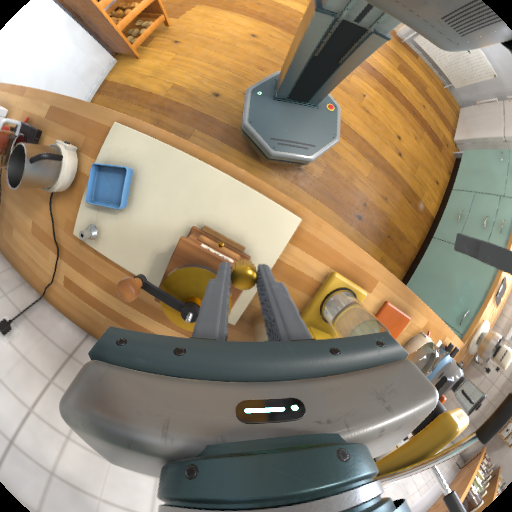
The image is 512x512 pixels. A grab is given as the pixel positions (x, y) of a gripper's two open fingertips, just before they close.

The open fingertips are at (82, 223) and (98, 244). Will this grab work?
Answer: Yes

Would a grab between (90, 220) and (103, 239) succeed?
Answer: No

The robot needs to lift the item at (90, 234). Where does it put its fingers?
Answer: [[86, 221], [98, 240]]

